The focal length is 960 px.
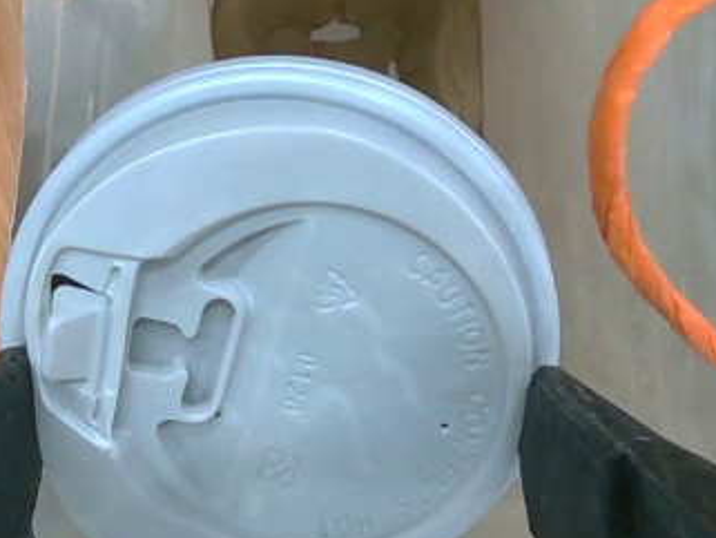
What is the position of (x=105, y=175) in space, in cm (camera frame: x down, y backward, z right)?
(-1.3, -12.9, -3.4)

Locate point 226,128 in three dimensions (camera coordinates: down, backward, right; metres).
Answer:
(-0.019, -0.130, -0.018)

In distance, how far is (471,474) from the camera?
0.475 feet

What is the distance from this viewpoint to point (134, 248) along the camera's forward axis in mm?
131

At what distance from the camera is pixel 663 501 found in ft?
0.291

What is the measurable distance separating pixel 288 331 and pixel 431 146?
0.111 ft

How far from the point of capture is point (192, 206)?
0.429ft

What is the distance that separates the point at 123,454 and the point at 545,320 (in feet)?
0.214

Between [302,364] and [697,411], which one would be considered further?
[697,411]

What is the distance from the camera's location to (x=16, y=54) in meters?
0.395

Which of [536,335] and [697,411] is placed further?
[697,411]

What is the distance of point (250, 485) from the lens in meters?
0.145

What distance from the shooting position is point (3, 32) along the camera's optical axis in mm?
394

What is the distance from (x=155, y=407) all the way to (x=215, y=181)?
3.5 centimetres

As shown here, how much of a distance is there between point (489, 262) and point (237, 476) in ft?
0.163

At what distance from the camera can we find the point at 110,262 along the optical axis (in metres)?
0.132

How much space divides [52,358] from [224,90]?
0.045 meters

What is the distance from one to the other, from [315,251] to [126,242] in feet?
0.087

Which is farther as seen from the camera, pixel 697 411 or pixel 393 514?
pixel 697 411

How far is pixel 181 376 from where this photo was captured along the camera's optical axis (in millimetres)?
138

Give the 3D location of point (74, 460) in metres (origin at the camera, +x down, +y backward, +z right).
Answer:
(0.028, -0.139, -0.042)
